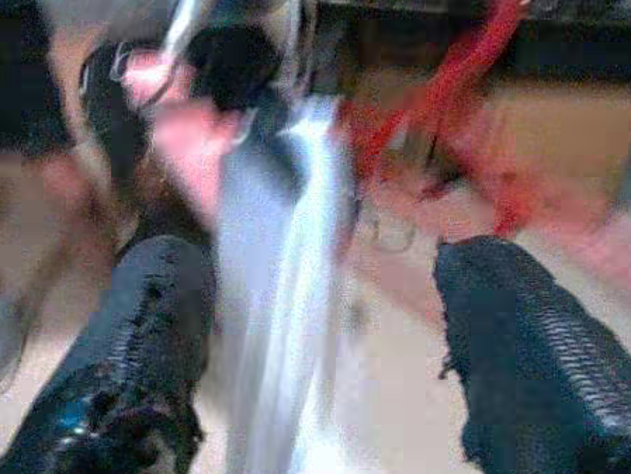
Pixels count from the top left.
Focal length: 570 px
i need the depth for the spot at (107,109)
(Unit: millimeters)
865 millimeters or so.

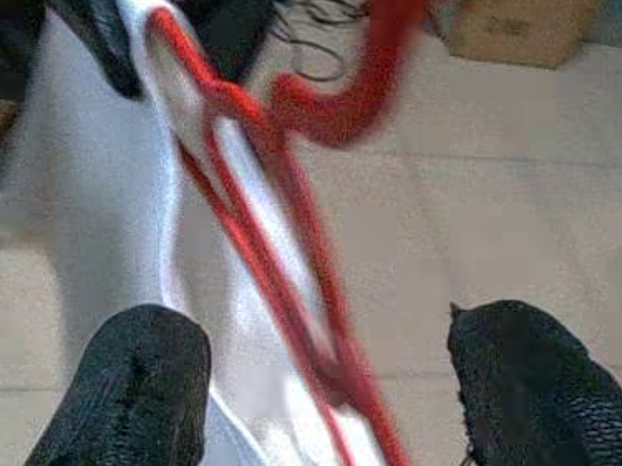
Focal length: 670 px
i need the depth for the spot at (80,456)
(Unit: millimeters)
61 millimeters or so.

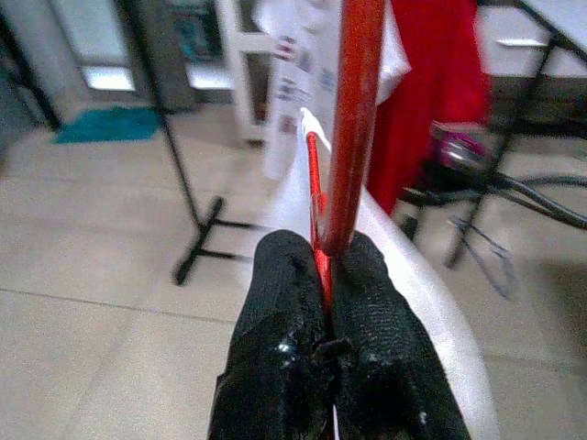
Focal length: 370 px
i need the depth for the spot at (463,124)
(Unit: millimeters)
617 millimeters or so.

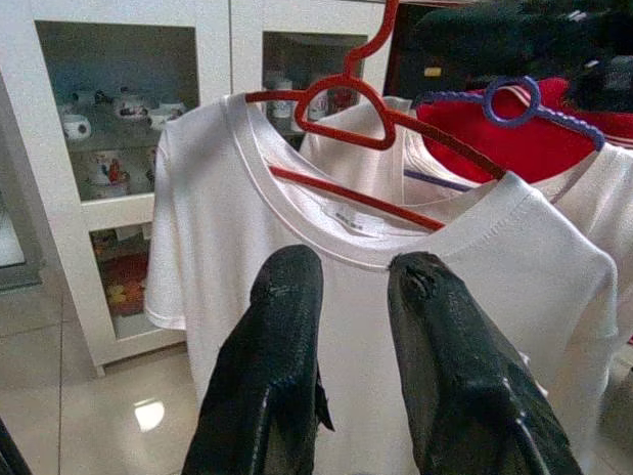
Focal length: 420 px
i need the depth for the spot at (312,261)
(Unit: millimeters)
92 millimeters or so.

